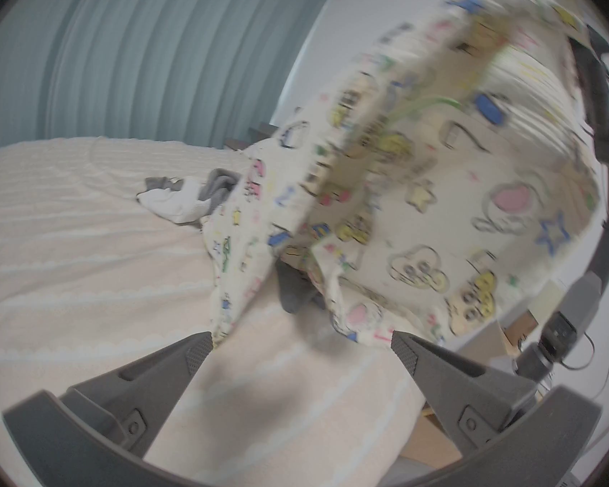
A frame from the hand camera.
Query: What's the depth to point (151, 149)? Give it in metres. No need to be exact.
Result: 0.65 m.
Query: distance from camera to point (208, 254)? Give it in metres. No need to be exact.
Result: 0.31 m.
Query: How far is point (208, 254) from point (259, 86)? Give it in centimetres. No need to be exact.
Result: 161 cm.
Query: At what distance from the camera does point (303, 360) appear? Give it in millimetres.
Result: 226 mm.
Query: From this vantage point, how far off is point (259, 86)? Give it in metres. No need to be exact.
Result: 1.23 m.
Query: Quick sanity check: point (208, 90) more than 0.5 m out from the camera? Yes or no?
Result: Yes.
